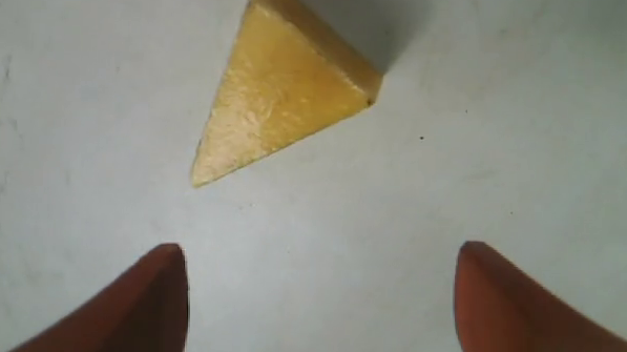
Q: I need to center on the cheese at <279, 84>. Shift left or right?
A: left
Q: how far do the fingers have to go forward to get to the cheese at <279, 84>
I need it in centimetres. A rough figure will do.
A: 5
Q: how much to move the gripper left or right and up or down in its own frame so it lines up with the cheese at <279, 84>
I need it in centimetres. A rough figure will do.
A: 1 left, 3 up
